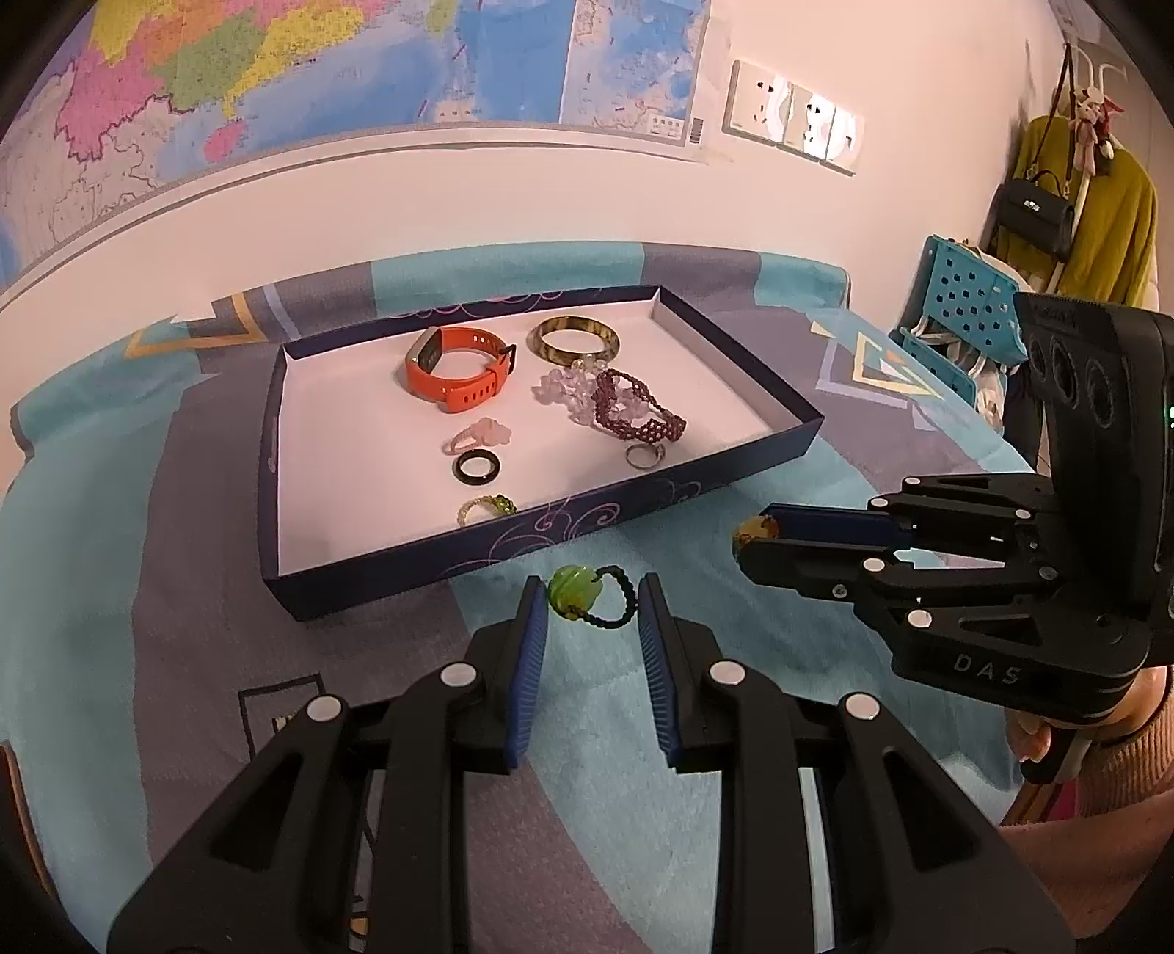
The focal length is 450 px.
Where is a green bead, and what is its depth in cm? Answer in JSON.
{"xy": [572, 591], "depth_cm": 12.0}
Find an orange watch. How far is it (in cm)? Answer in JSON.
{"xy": [458, 395], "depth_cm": 23.9}
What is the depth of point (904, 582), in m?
0.103
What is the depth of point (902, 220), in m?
0.541
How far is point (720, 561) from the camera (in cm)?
20.3
